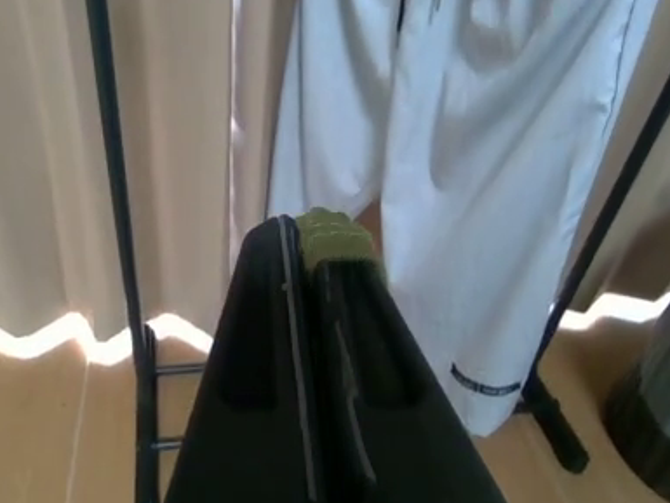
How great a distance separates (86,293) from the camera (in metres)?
1.06

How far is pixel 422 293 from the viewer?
31.46 inches

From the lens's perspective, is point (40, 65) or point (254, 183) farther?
point (254, 183)

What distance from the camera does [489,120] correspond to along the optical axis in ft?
2.15

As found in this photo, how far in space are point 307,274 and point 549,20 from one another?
0.53 meters

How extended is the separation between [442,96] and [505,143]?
0.327ft

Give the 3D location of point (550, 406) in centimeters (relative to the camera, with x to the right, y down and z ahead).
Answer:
(39.4, 28.9, 112.0)

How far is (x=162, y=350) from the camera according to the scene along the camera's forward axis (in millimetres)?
1151

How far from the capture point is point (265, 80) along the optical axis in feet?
2.70

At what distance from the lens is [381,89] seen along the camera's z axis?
29.62 inches

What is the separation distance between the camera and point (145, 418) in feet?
3.22

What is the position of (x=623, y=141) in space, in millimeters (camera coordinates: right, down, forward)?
(493, -190, 1067)

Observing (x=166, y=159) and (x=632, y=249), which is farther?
(x=632, y=249)

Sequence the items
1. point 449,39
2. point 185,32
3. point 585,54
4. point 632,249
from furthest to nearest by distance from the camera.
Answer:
point 632,249, point 185,32, point 449,39, point 585,54

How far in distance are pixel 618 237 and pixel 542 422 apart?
408 mm

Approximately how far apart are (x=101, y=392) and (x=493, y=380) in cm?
73.2

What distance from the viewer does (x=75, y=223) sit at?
95.8 cm

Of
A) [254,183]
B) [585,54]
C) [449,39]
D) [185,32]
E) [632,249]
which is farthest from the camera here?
[632,249]

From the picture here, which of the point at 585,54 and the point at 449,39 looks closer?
the point at 585,54

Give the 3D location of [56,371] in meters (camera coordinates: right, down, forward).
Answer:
(-0.566, 0.243, 1.082)

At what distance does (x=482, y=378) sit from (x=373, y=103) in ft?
1.27

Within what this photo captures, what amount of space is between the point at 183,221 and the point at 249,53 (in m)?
0.34

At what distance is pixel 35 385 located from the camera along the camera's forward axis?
1.05 metres
